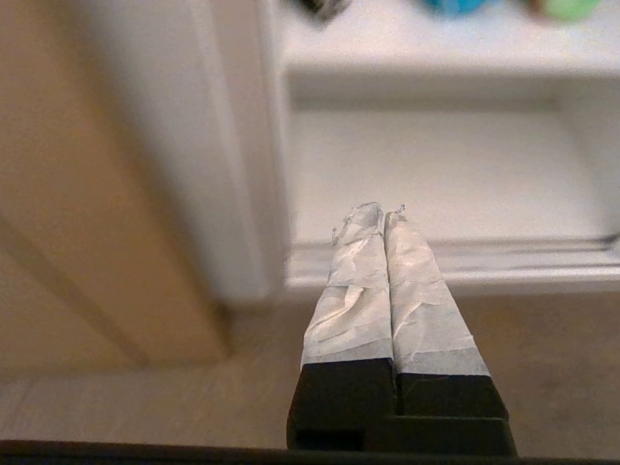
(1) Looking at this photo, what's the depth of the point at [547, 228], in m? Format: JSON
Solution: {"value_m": 0.939}
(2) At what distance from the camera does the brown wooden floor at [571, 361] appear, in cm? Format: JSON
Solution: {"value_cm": 83.5}
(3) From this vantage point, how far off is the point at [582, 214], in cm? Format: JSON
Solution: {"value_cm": 96.5}
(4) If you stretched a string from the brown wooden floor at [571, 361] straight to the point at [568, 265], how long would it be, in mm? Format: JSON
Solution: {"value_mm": 208}
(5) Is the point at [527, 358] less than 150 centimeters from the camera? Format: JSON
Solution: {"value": true}
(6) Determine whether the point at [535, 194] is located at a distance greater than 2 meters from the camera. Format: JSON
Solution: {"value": false}
